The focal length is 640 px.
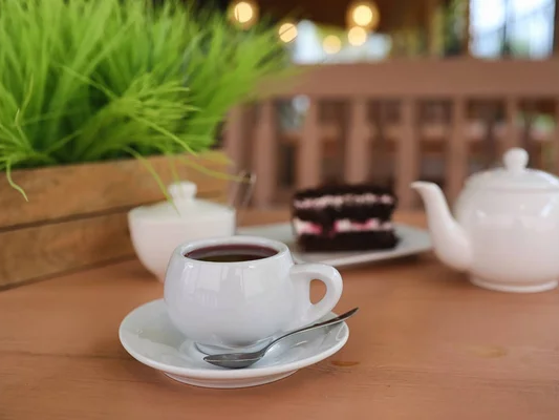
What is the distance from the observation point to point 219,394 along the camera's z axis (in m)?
0.47

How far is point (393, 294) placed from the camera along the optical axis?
73 centimetres

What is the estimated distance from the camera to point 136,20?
2.75 feet

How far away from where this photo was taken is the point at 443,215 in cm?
76

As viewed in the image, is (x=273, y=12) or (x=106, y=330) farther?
(x=273, y=12)

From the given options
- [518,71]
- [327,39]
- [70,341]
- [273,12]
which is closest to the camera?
[70,341]

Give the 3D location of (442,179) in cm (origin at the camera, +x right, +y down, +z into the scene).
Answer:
(62, -12, 244)

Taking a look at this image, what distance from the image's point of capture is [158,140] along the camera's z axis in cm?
84

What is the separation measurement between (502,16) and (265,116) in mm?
6690

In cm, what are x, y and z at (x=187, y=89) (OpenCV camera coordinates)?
(-10, -13, 68)

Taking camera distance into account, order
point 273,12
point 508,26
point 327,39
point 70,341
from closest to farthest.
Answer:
1. point 70,341
2. point 273,12
3. point 508,26
4. point 327,39

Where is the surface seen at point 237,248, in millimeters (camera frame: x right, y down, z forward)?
(-37, 34, 567)

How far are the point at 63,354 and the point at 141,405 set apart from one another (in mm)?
133

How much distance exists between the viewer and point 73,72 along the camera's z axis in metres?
0.71

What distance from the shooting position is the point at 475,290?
0.75 m

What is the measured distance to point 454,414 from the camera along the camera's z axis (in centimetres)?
44

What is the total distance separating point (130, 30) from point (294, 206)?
0.32 meters

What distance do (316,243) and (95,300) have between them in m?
0.31

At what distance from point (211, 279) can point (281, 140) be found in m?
2.36

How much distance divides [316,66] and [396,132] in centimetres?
154

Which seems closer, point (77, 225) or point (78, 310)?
point (78, 310)

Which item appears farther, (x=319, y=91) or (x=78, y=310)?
(x=319, y=91)

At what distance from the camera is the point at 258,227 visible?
1.05 m
